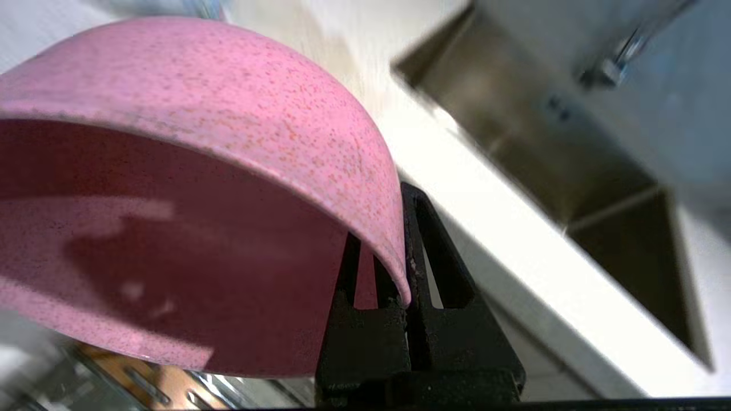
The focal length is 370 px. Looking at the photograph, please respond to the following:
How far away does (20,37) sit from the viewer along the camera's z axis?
24.7cm
